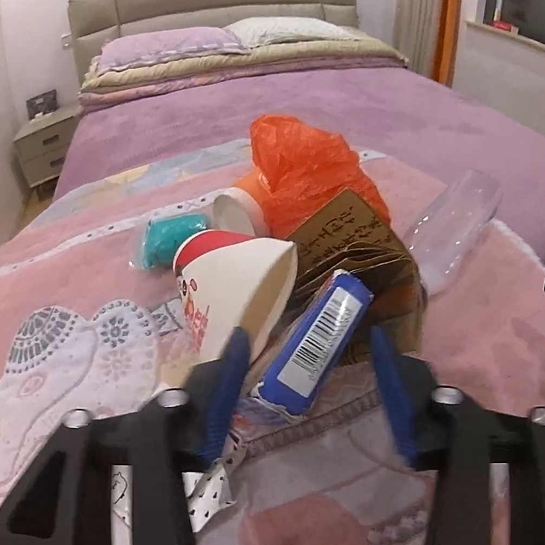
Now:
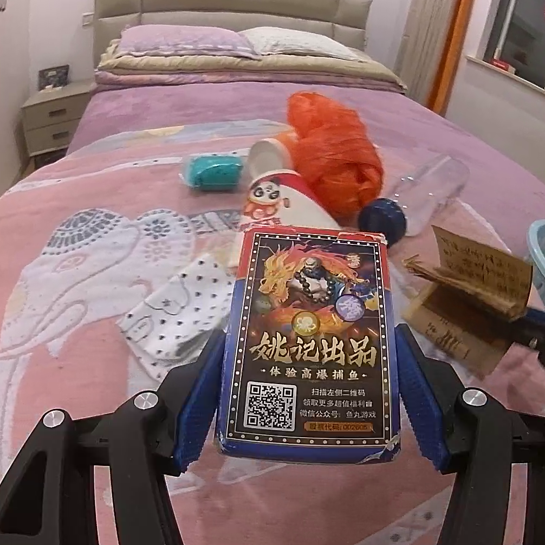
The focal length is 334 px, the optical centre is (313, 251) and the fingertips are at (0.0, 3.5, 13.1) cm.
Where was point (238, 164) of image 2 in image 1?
[200, 225]
